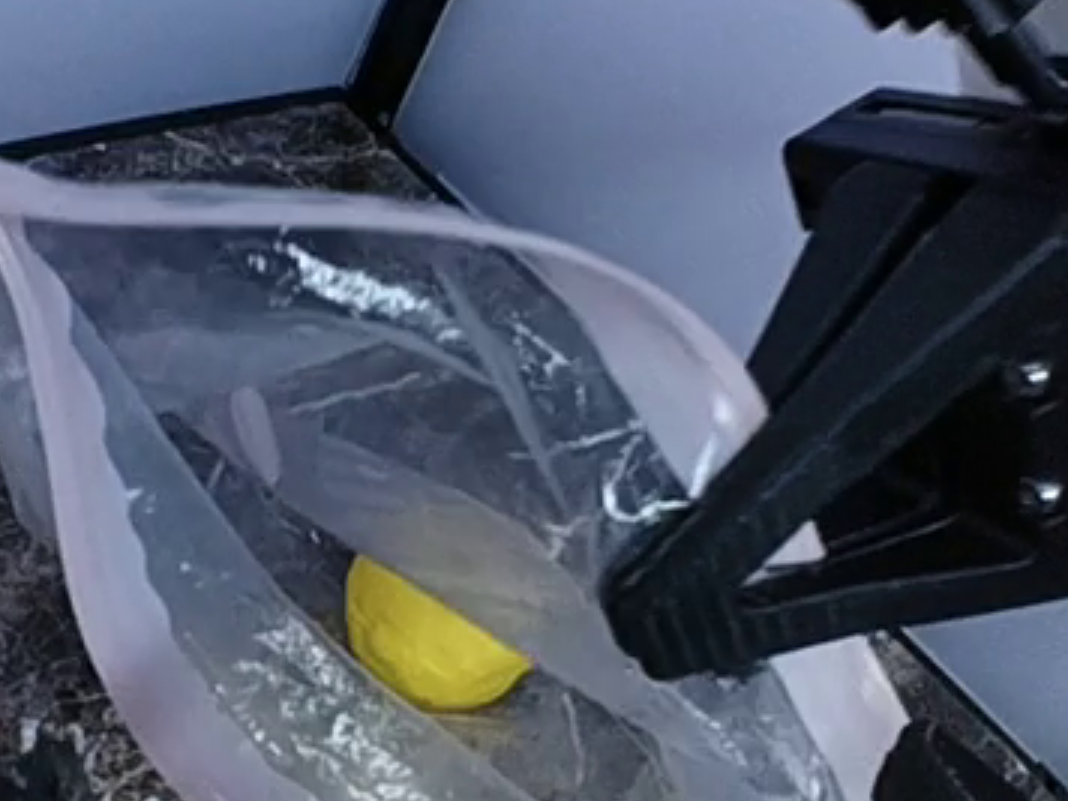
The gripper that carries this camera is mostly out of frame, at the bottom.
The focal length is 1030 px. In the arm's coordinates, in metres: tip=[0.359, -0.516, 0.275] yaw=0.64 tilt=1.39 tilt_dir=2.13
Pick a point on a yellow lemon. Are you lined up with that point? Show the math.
Yellow lemon: at (436, 655)
Where the gripper would land, going straight down: below the image
Offset right in the image ≈ 0.077 m
Offset up in the image ≈ 0.162 m
Image right, in the arm's axes = (cos(yaw), sin(yaw)) = (cos(0.64), sin(0.64)) = (0.802, 0.597)
Image up, in the arm's axes = (-sin(yaw), cos(yaw)) = (-0.597, 0.802)
Move = offset right × image right + offset up × image up = 0.077 × (0.802, 0.597) + 0.162 × (-0.597, 0.802) = (-0.035, 0.176) m
New position = tip + move = (0.359, -0.516) + (-0.035, 0.176) = (0.324, -0.340) m
Distance to move = √((-0.035)² + 0.176²) = 0.179 m
Lined up (within 0.02 m)? 0.179 ≥ 0.02, so no
